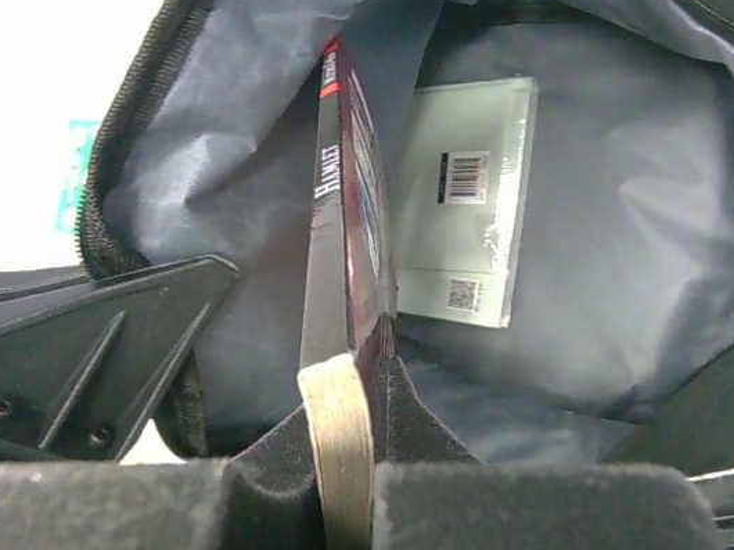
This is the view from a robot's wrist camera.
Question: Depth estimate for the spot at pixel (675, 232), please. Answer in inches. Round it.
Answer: Approximately 11 in.

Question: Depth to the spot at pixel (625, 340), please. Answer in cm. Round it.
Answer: Approximately 28 cm.

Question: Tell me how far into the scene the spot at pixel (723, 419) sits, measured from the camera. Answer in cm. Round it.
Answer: Approximately 23 cm.

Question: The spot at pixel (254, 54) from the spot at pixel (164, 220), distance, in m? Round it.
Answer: Approximately 0.06 m.

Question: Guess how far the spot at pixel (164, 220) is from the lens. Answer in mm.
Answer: Approximately 174 mm.

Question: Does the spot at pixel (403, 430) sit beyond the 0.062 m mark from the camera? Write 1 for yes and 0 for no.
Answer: 1

